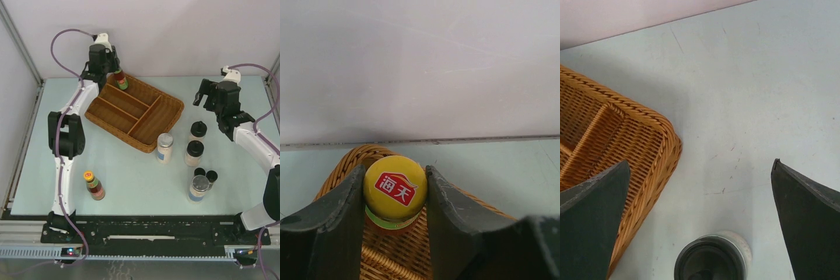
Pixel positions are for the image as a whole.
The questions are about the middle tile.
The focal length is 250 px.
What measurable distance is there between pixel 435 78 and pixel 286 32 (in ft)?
0.422

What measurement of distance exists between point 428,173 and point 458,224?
2.37 inches

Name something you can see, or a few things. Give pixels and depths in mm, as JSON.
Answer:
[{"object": "yellow-cap sauce bottle", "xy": [394, 188], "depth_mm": 122}]

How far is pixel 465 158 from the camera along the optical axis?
1.224 ft

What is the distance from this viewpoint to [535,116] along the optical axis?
0.351m

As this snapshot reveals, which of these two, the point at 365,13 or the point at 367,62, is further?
the point at 367,62

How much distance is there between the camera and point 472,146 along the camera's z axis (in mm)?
384

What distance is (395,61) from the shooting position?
203 mm

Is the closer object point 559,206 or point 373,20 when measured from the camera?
point 373,20

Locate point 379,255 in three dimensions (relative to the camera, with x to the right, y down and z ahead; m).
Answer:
(-0.039, 0.110, 0.235)

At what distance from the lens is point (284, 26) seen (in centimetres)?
15.4

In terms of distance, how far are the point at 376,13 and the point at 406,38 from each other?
0.100 feet

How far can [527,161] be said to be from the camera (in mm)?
399

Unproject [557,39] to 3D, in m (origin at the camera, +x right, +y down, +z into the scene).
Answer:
(0.111, -0.081, 0.212)

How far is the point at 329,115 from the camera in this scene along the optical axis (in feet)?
0.865

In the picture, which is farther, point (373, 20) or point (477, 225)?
point (373, 20)

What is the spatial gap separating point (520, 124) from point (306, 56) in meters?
0.298

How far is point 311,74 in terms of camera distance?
20.1 centimetres
